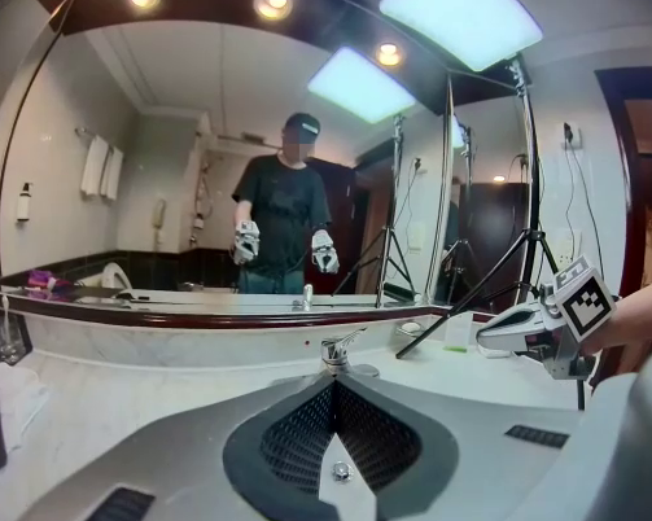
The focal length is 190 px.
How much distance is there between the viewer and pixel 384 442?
0.058 metres

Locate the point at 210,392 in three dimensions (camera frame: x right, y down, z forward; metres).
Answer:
(-0.224, 0.248, 0.296)

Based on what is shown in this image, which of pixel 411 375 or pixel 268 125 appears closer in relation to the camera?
pixel 411 375

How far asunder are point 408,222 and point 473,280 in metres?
0.479

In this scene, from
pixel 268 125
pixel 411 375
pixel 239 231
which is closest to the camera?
pixel 411 375

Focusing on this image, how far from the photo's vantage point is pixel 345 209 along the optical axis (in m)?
1.993

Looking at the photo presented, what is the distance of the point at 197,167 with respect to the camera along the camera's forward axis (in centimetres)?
139.9

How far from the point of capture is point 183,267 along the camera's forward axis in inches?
57.98

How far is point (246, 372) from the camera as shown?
14.84 inches

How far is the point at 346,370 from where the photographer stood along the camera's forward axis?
35.0 centimetres

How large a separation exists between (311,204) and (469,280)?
916mm

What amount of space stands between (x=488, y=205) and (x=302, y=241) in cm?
96.5

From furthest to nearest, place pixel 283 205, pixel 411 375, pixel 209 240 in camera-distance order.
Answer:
pixel 209 240
pixel 283 205
pixel 411 375

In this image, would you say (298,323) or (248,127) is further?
(248,127)

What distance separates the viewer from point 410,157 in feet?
3.562

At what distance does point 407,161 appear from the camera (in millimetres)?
1103

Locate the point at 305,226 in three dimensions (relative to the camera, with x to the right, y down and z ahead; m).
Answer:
(-0.116, -0.193, 1.085)

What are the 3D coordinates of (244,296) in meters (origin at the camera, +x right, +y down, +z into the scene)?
(-0.407, 0.173, 0.922)

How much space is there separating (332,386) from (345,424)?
2.4 centimetres

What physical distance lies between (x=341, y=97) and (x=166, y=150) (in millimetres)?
1416

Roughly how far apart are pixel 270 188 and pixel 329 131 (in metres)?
0.996

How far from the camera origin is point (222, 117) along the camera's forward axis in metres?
1.403

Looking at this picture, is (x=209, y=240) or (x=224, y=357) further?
(x=209, y=240)
